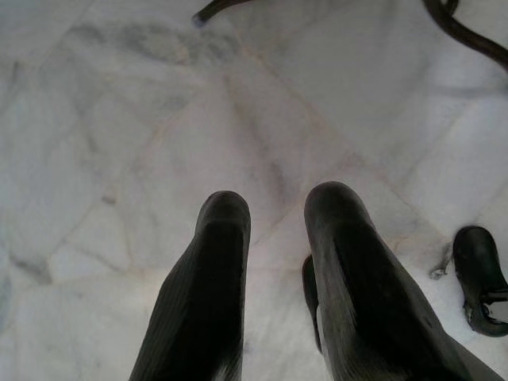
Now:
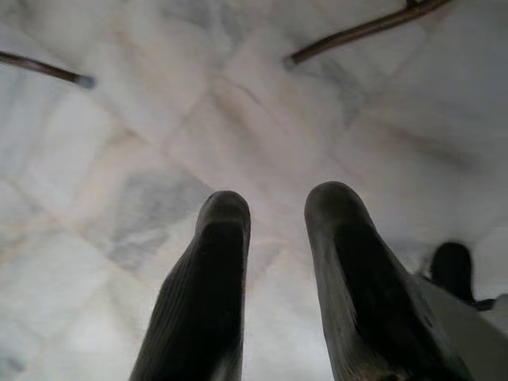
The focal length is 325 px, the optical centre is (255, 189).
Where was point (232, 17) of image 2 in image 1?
out of view
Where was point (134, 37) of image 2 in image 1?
out of view
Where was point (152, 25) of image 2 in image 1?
out of view
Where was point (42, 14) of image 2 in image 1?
out of view
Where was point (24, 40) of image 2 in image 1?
out of view
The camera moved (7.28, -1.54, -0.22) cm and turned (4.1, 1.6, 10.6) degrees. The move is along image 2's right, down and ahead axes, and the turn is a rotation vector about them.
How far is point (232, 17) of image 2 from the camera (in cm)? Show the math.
Match in image 1: out of view, so can't triangulate
Estimated depth ≈ 67.9 cm
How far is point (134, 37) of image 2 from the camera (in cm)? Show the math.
Match in image 1: out of view, so can't triangulate
Estimated depth ≈ 76.3 cm
